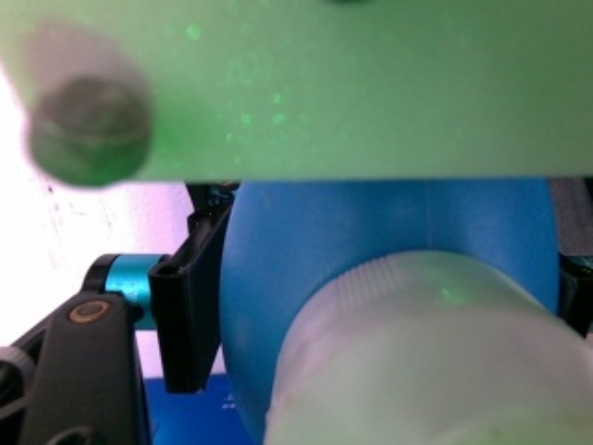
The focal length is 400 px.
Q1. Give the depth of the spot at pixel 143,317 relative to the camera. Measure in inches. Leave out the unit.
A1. 3.8

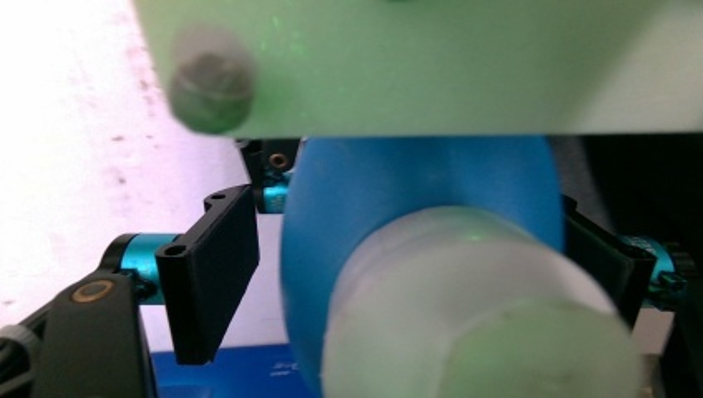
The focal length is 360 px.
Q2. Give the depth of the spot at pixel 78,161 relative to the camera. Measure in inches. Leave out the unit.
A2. 10.5

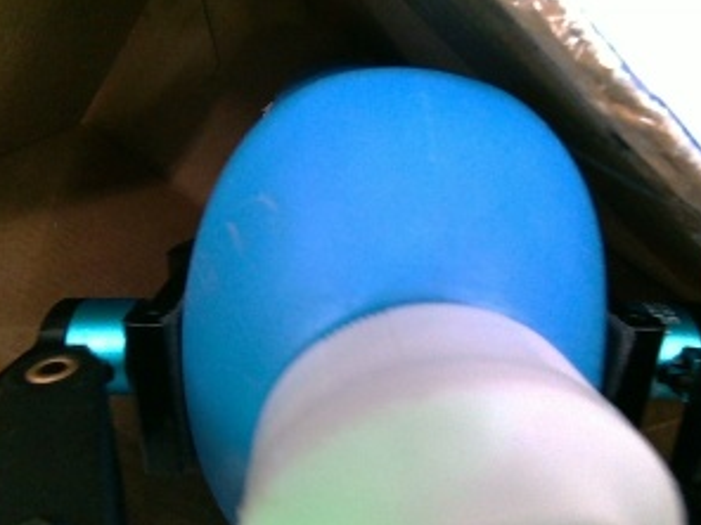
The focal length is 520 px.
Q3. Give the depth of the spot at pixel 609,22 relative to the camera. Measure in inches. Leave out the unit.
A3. 8.2

